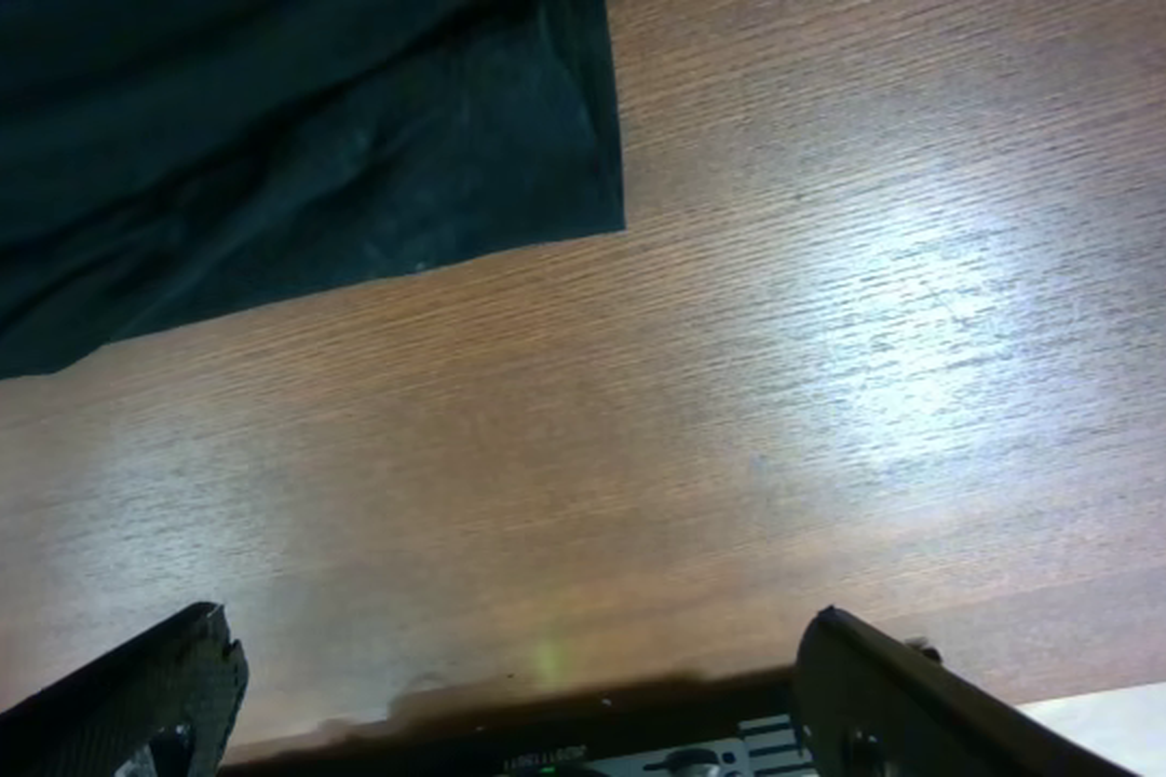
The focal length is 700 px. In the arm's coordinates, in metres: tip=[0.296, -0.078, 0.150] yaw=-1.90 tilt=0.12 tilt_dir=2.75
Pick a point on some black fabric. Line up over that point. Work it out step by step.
Black fabric: at (132, 165)
Spot straight below the gripper: (524, 250)
Offset right in the image: about -0.123 m
Offset up in the image: about 0.026 m
Image right, in the arm's axes = (cos(yaw), sin(yaw)) = (cos(-1.90), sin(-1.90)) = (-0.323, -0.946)
Image up, in the arm's axes = (-sin(yaw), cos(yaw)) = (0.946, -0.323)
Move = offset right * image right + offset up * image up = -0.123 * (-0.323, -0.946) + 0.026 * (0.946, -0.323) = (0.064, 0.108) m
Goal = tip + move = (0.296, -0.078) + (0.064, 0.108) = (0.360, 0.030) m
Distance to move = sqrt(0.064^2 + 0.108^2) = 0.126 m
Lined up before moving (within 0.02 m)? 0.126 >= 0.02, so no
